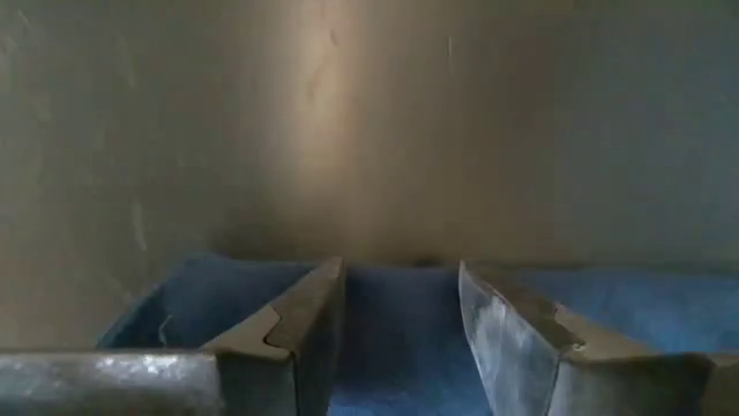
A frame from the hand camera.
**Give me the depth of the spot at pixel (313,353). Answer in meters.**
0.067 meters.

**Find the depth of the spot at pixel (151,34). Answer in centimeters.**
11.5 centimeters.

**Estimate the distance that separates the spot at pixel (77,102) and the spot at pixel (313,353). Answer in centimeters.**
10.5 centimeters.

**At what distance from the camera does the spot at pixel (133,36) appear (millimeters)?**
113 millimeters.

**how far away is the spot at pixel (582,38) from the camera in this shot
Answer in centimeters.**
15.1 centimeters.

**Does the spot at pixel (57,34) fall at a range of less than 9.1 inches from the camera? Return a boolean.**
True

